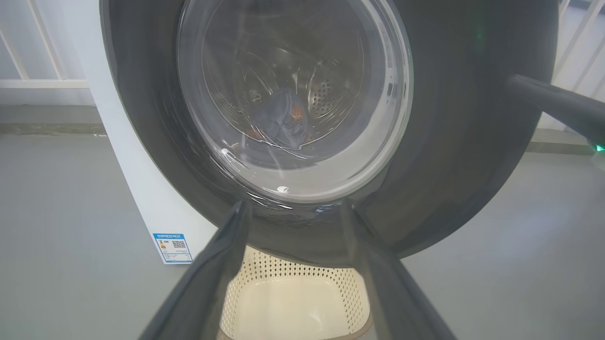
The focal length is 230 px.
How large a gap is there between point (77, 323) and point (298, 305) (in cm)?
47.1

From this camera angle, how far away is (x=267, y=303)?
1.729ft

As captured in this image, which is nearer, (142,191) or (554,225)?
(142,191)

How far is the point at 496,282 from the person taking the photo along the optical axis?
0.607 meters

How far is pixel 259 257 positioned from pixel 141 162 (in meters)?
0.318

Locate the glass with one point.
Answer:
[281, 120]

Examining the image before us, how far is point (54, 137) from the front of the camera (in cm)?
98.8

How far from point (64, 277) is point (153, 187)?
38.9 centimetres

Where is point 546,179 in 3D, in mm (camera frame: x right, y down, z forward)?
(1215, 67, 1090)

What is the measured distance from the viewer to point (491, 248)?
712 millimetres

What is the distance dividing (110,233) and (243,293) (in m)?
0.448

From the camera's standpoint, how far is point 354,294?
1.609 ft

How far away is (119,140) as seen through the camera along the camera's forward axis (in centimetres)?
38.0

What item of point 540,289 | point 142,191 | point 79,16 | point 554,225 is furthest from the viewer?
point 554,225

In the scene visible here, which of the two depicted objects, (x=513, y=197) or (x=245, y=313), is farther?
(x=513, y=197)

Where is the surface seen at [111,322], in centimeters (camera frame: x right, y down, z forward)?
(-40.1, 33.1, 46.2)

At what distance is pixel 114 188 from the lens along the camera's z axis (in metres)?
0.782

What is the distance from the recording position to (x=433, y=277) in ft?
1.995
